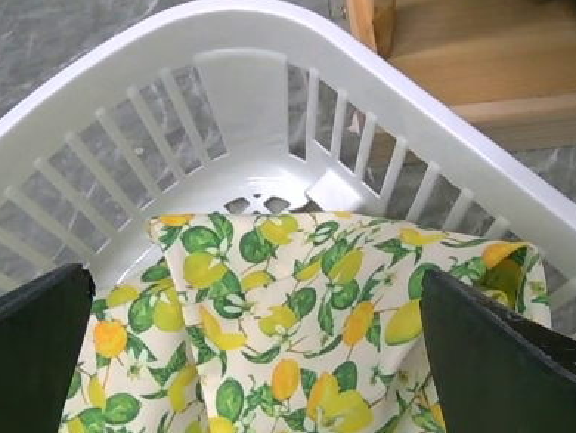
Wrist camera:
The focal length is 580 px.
How far are the tips of the gripper jaws from the lemon garment at column 251, row 416? Answer in a sentence.

From the end effector fingertips to the lemon garment at column 251, row 416 it is 17.6 cm.

How far are the tips of the gripper jaws from the white basket at column 61, row 185? Answer in a sentence.

From the end effector fingertips to the white basket at column 61, row 185 it is 22.9 cm.

